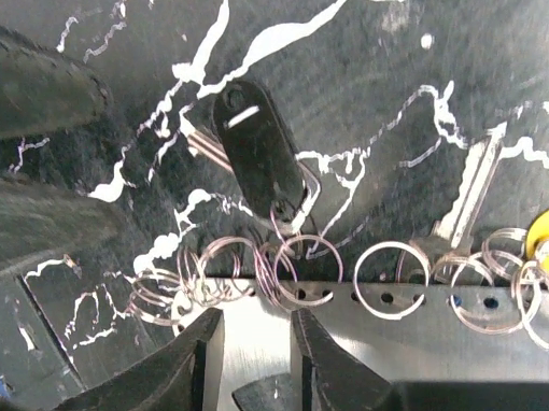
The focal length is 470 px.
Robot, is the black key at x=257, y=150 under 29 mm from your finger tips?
no

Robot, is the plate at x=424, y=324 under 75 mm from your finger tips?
yes

